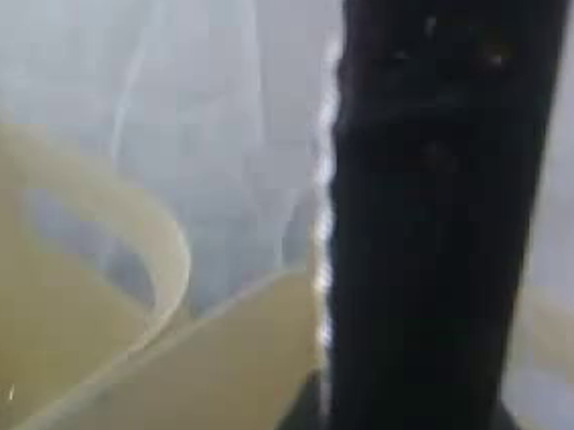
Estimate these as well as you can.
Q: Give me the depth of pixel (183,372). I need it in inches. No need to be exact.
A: 11 in
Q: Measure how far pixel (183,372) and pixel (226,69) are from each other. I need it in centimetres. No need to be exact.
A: 22 cm
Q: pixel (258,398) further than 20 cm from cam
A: yes
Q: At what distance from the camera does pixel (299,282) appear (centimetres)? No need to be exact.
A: 31 cm
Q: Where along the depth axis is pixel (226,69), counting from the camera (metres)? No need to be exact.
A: 0.47 m
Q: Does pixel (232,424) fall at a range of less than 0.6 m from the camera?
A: yes
